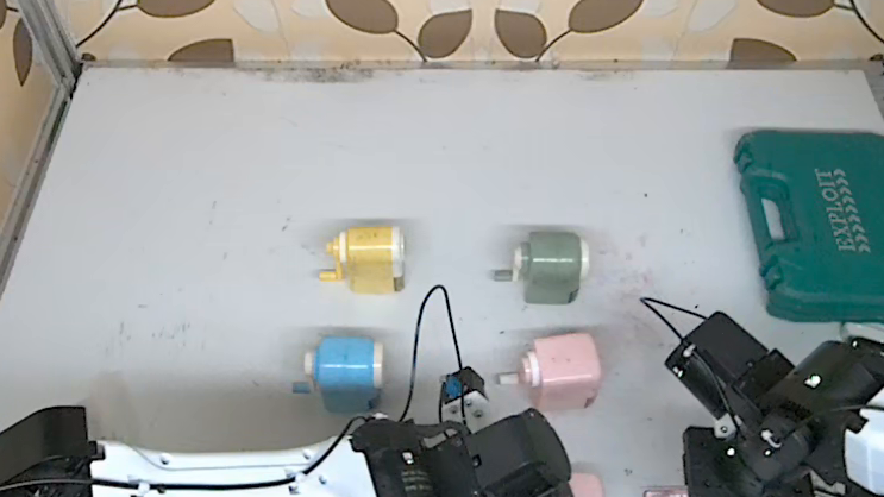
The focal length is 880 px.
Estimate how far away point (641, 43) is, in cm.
123.8
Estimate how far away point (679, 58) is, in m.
1.25
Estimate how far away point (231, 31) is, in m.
1.22
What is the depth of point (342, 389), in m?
0.87
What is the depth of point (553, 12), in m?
1.20
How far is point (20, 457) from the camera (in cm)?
45.6
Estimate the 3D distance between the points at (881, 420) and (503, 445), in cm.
24.0
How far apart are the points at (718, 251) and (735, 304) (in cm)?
7.6
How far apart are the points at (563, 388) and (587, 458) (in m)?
0.09
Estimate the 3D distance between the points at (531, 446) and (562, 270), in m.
0.37
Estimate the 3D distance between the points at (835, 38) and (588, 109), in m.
0.36
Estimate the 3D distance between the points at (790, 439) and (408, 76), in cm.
76.7
